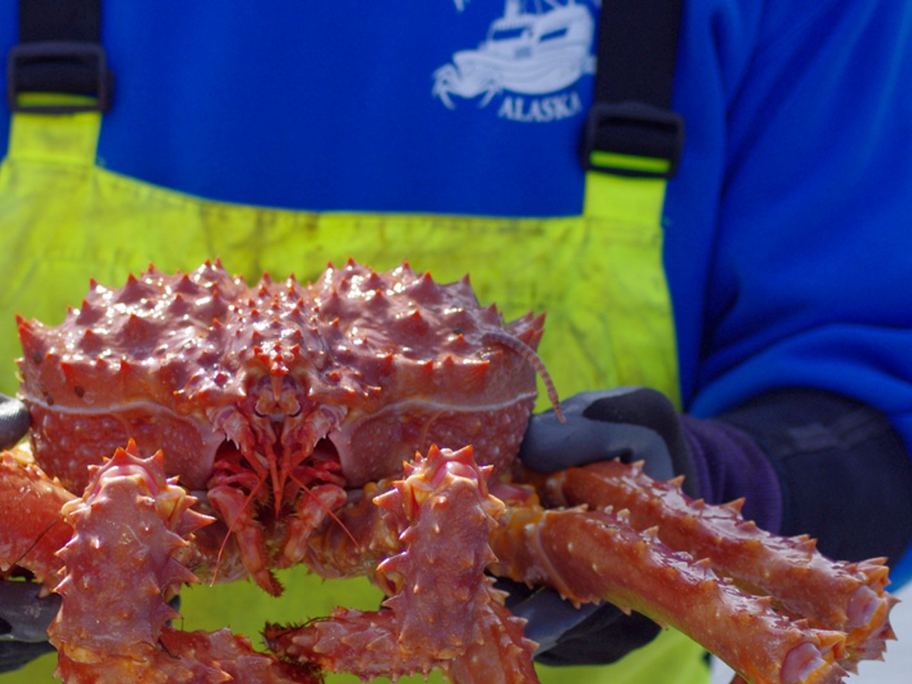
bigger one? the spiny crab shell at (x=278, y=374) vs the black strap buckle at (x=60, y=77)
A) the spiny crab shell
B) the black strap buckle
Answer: A
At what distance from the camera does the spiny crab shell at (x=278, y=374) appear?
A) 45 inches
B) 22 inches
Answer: B
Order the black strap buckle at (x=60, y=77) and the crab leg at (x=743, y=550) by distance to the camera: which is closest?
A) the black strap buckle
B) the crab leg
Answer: B
